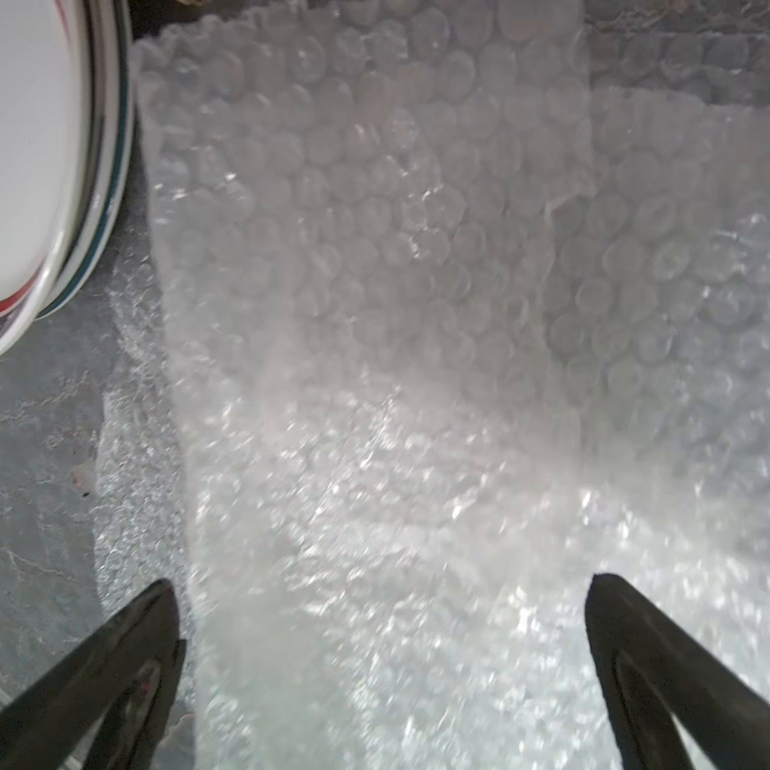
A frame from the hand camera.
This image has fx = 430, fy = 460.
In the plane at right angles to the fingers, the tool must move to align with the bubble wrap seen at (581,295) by 2.3 inches right and 2.0 inches up.
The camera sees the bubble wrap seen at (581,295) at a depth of 4.9 inches.
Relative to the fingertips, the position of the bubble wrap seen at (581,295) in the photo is higher.
